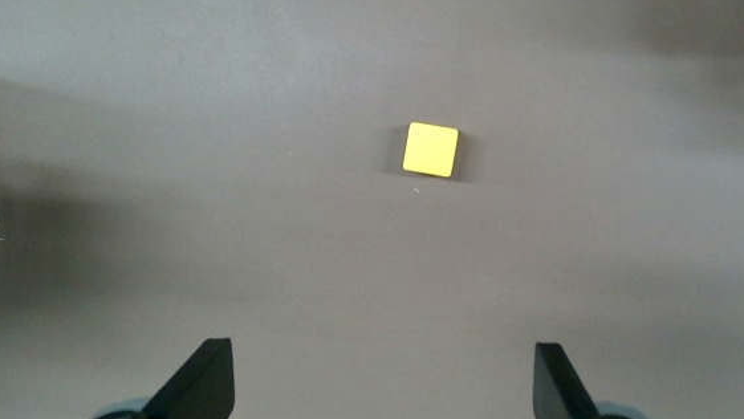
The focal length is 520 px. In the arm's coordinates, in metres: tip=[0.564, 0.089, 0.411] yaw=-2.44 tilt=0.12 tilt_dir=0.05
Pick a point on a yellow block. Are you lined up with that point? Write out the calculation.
Yellow block: pixel (433, 143)
Spot straight below the gripper: (445, 206)
Error right in the image ≈ -0.009 m
Error up in the image ≈ 0.069 m
Image right, in the arm's axes = (cos(yaw), sin(yaw)) = (cos(-2.44), sin(-2.44)) = (-0.764, -0.645)
Image up, in the arm's axes = (-sin(yaw), cos(yaw)) = (0.645, -0.764)
Move = error right × image right + error up × image up = -0.009 × (-0.764, -0.645) + 0.069 × (0.645, -0.764) = (0.051, -0.047) m
New position = tip + move = (0.564, 0.089) + (0.051, -0.047) = (0.615, 0.042) m
Length of the move = √(0.051² + (-0.047)²) = 0.069 m
Lined up (within 0.02 m)? 0.069 ≥ 0.02, so no
